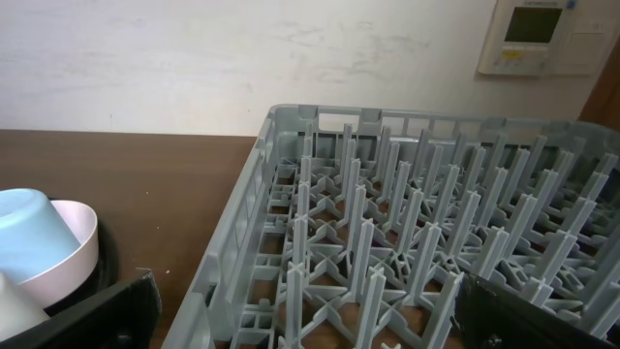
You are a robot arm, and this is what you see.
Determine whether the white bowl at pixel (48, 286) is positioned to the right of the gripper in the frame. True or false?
false
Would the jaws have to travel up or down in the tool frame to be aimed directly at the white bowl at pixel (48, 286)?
down
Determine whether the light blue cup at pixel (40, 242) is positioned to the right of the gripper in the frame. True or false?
false
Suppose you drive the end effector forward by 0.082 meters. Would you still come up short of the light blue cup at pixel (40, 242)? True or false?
true
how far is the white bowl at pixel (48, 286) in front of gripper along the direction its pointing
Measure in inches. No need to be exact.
5 inches
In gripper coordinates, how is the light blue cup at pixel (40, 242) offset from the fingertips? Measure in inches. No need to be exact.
left 9 inches, then down 4 inches, then forward 6 inches
